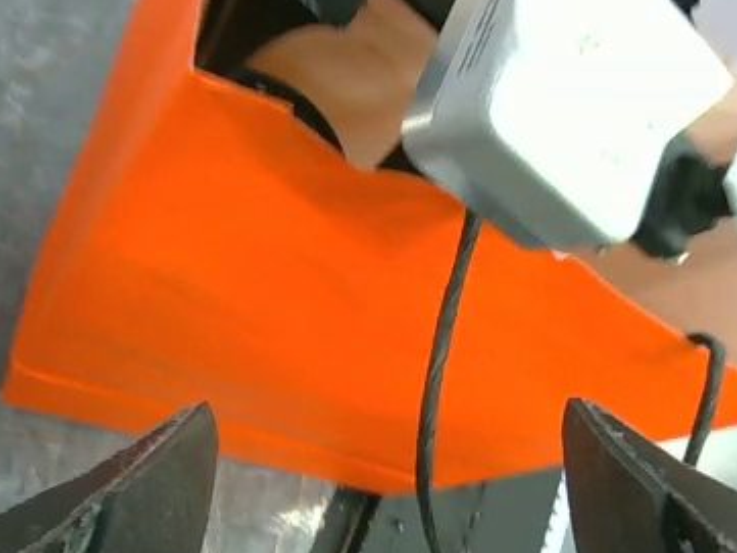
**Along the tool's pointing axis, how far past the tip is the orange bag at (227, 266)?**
about 7.8 centimeters

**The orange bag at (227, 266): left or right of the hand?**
left

